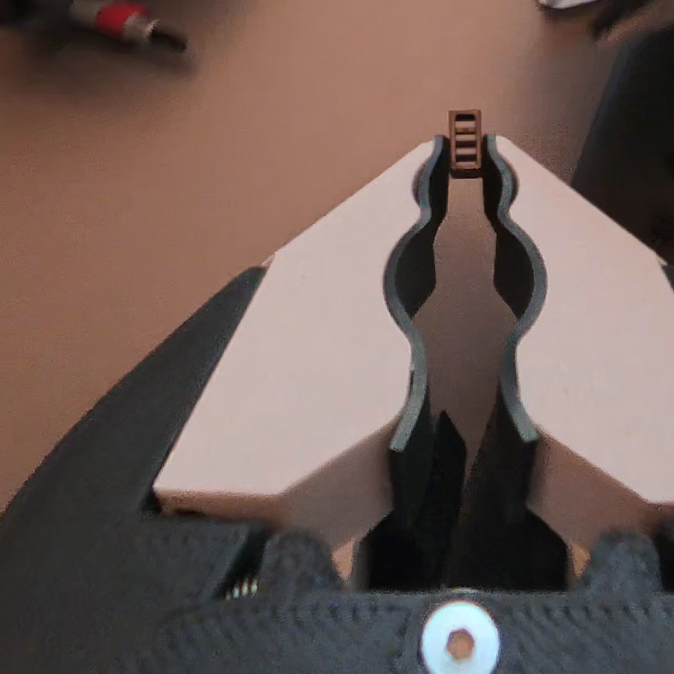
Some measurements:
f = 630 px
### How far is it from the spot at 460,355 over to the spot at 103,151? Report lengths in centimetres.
12.0 cm

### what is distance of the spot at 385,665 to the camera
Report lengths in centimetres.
5.4 cm

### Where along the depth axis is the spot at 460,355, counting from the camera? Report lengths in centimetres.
18.0 cm

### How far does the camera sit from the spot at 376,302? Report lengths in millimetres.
89 mm

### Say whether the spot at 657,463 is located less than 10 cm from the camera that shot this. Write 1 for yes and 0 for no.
1

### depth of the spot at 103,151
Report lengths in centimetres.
19.5 cm

